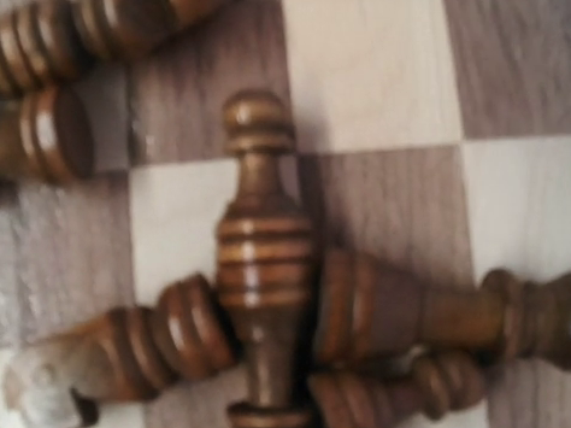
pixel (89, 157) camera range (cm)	10.2
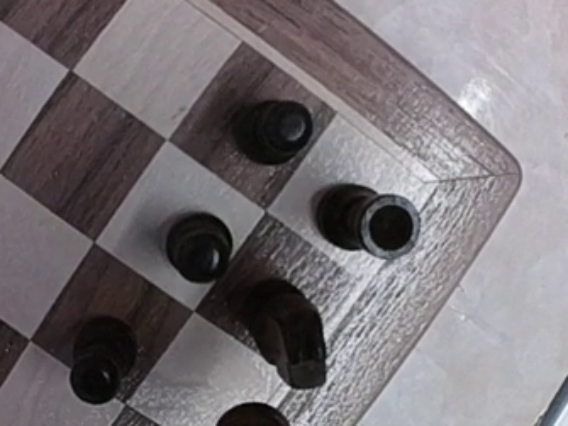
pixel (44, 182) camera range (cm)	13.8
